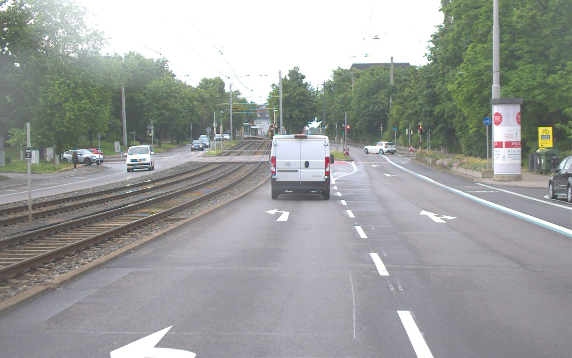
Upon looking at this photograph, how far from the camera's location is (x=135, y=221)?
2475cm

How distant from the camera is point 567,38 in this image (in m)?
63.2

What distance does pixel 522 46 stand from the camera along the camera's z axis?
65.7 meters

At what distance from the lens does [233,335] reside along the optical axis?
8.93 meters

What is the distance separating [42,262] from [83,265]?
1079 millimetres

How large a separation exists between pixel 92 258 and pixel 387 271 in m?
4.17

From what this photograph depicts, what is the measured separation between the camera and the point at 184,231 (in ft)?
67.5

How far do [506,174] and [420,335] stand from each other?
44.4 m

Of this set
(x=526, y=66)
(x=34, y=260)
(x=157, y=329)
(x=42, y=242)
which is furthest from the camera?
(x=526, y=66)

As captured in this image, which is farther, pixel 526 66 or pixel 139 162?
pixel 139 162

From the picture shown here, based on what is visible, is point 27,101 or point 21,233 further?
point 27,101

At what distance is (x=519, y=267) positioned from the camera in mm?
14558

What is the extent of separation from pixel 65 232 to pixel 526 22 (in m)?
48.7

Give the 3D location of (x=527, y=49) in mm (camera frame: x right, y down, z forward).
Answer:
(15615, -8007, 65409)

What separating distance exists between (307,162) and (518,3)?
37769 millimetres

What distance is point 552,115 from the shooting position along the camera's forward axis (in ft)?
236

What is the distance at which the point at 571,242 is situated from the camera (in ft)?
62.6

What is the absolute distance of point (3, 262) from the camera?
15607 mm

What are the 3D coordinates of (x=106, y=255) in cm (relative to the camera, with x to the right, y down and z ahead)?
(-263, 118, 1507)

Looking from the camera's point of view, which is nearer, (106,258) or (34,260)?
(106,258)

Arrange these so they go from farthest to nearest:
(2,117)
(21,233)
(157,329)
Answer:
(2,117) → (21,233) → (157,329)

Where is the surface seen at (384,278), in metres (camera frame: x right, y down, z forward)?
(1.29, 1.32, 13.20)

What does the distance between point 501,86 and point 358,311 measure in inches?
2174
